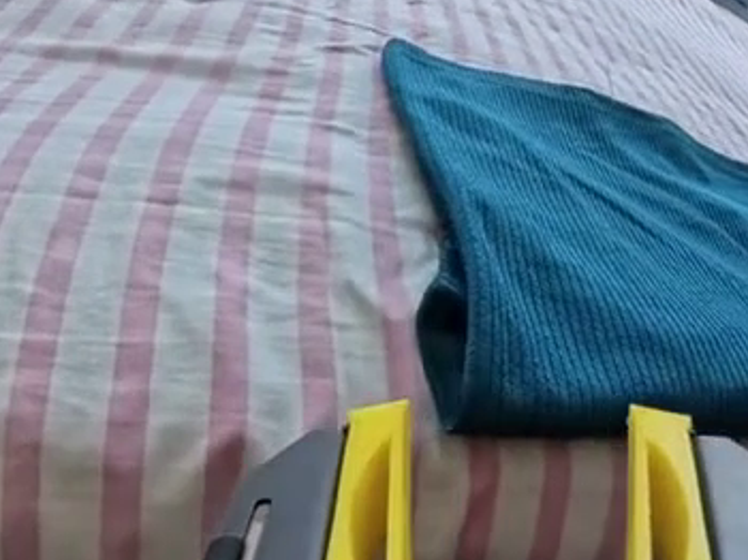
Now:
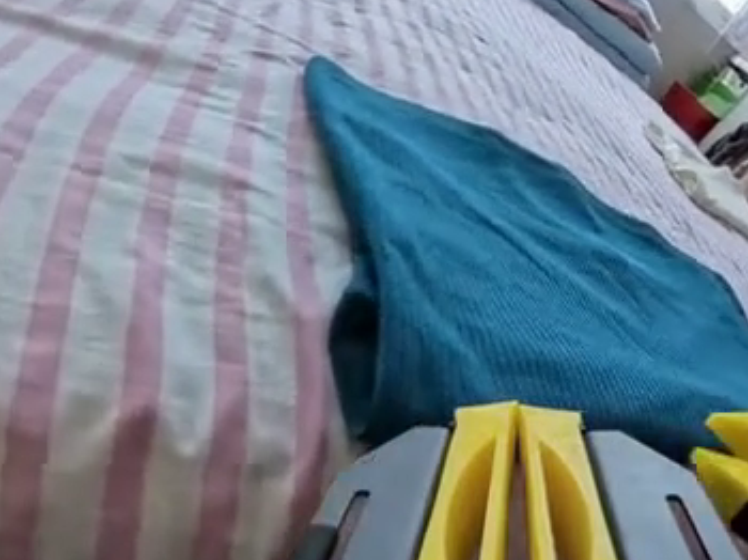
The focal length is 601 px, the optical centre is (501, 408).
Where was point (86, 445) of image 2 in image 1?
[180, 476]
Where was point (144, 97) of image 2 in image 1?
[217, 113]
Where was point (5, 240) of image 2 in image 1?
[86, 283]
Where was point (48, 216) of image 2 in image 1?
[127, 253]
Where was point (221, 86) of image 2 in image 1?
[295, 88]
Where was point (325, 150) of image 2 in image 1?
[408, 138]
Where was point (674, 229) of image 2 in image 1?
out of view
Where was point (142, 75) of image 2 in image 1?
[213, 91]
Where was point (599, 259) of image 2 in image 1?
[708, 213]
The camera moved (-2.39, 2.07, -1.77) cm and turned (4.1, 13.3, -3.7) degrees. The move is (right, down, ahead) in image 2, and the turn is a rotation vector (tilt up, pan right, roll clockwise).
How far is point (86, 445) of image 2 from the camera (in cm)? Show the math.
Match in image 1: (180, 476)
Lens distortion: too large to triangulate
Depth ≈ 24.4 cm
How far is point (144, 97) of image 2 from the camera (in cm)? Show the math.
Match in image 1: (217, 113)
Lens distortion: too large to triangulate
Depth ≈ 38.5 cm
